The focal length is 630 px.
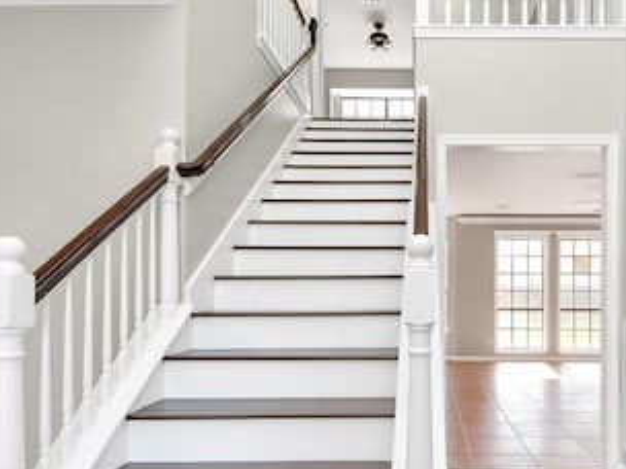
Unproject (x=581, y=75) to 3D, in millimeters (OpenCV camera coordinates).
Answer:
(1747, -1040, 3944)

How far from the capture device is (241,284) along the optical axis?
3361mm

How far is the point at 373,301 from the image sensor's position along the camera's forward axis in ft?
10.5

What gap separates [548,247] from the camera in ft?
34.2

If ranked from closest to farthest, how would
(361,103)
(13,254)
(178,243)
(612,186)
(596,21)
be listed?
(13,254)
(178,243)
(612,186)
(596,21)
(361,103)

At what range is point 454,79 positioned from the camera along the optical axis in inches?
164

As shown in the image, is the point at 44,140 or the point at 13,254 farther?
the point at 44,140

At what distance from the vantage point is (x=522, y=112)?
4.04m

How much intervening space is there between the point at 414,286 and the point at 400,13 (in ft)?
24.2

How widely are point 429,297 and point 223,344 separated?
1548 millimetres

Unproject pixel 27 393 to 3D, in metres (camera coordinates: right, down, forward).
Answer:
(-1.32, 0.77, 3.23)

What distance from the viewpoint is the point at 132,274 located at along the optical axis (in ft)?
10.4

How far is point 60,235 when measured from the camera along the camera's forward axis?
11.0 feet

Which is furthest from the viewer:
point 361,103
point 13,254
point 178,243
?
point 361,103

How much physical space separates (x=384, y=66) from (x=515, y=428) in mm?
6458

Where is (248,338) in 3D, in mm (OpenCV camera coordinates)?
(-283, 488, 2993)

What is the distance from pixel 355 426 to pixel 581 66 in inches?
116

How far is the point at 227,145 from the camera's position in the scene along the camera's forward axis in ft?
10.9

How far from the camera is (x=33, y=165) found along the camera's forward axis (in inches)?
135

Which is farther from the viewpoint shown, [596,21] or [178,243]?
[596,21]

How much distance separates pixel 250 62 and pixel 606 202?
2.53 metres

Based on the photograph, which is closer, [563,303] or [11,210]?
[11,210]

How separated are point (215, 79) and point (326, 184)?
3.48 ft
